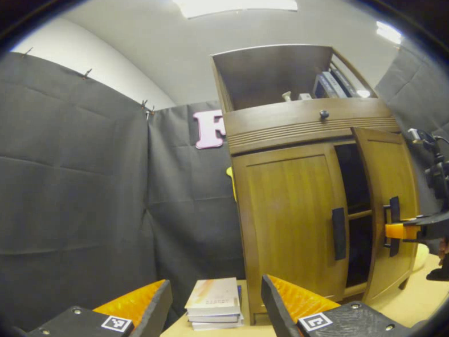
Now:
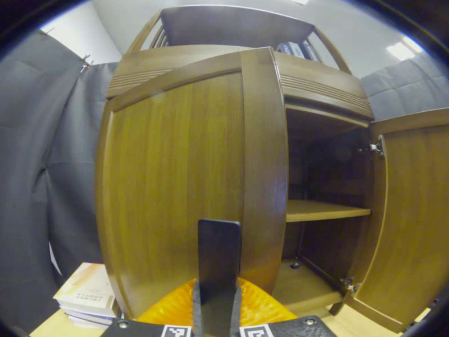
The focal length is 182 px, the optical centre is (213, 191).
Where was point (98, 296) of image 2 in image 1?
[224, 300]
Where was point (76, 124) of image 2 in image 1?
[165, 167]
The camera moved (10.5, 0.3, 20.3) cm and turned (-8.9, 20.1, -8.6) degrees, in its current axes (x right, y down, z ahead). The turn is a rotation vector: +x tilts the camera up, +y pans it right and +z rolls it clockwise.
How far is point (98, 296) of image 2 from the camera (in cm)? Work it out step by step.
In image 1: (224, 300)
Lens distortion: too large to triangulate
Estimated depth ~ 33.8 cm
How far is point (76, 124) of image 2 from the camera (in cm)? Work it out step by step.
In image 1: (165, 167)
Lens distortion: too large to triangulate
Estimated depth ~ 69.2 cm
